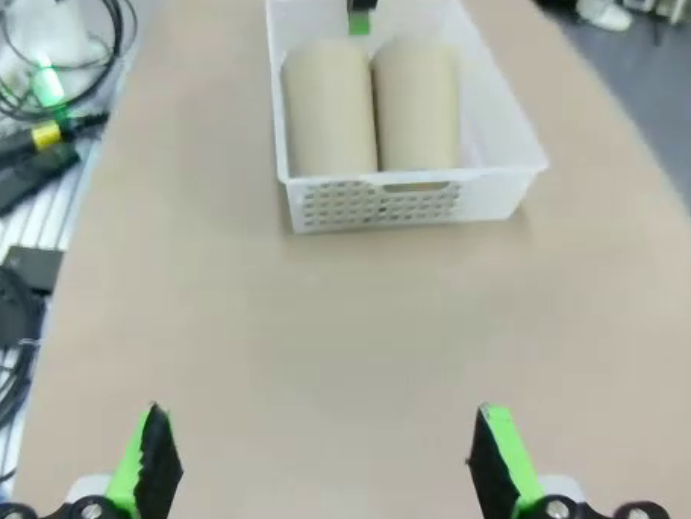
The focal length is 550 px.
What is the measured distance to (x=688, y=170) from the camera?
1.921 m

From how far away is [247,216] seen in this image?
466 millimetres

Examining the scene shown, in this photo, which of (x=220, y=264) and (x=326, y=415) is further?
(x=220, y=264)

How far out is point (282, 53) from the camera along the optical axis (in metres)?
0.603

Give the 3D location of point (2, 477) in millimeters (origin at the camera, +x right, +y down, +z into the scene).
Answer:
(-334, 215, 437)

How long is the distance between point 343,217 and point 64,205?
0.432 m

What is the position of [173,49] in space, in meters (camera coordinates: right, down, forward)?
(-0.219, -0.270, 0.648)

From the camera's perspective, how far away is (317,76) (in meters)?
0.442

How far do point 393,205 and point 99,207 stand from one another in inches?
10.41

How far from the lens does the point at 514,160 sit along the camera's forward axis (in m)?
0.467

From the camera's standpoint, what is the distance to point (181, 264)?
43.0cm

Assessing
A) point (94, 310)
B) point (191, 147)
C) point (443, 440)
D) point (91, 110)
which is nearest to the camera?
point (443, 440)

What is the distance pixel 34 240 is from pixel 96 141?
0.629 feet

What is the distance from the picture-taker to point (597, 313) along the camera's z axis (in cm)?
41.4

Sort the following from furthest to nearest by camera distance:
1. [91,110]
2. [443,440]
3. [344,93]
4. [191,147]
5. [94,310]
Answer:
[91,110] → [191,147] → [344,93] → [94,310] → [443,440]

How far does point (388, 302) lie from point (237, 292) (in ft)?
0.379

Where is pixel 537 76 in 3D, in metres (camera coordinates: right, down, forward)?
(0.241, -0.227, 0.636)

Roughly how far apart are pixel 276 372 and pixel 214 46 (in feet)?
1.512

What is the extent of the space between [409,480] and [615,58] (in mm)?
2759

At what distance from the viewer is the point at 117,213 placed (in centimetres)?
46.3

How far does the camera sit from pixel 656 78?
2.371 metres

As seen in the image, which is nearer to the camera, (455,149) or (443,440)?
(443,440)

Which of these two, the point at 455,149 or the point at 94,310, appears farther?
the point at 455,149
